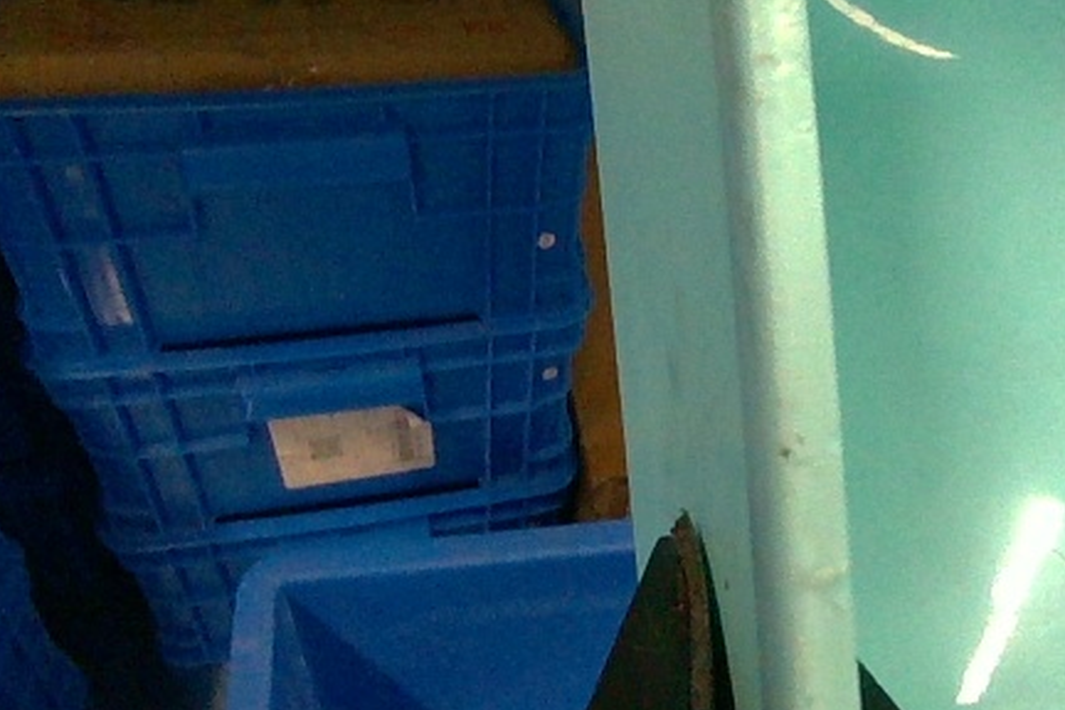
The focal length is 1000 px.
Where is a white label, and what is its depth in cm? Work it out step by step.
Pixel: (368, 442)
Opposite edges: (278, 455), (431, 435)
Size in the image = sqrt((431 - 278)**2 + (455 - 435)**2) = 154 px
True size ~ 9.4 cm
Distance from the camera = focal length * true size / size in the image = 1000 * 9.4 / 154 = 61.0 cm
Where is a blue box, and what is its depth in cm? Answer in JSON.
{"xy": [220, 218], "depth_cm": 50.0}
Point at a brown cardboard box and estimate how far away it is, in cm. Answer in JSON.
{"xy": [80, 28], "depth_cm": 49.1}
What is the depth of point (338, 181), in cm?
49.4
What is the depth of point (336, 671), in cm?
48.1
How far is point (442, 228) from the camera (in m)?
0.535
